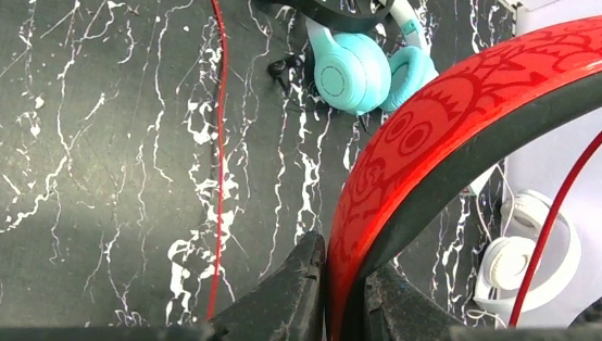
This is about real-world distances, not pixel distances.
The Euclidean distance from the point at x=196, y=26 to the point at x=103, y=159 measures 6.2 inches.
Of the pair the point at x=331, y=206 and the point at x=179, y=239, the one farther out is the point at x=331, y=206.
Between the point at x=39, y=303 and the point at x=23, y=333, the one that lies farther from the camera is the point at x=39, y=303.
Looking through the camera, the point at x=196, y=26 is about 18.5 inches away.
Weighing the point at x=103, y=159 against the point at x=233, y=83 for camera distance, the nearer is the point at x=103, y=159.
The real-world distance between the point at x=23, y=333 and the point at x=331, y=206 is approximately 20.3 inches.
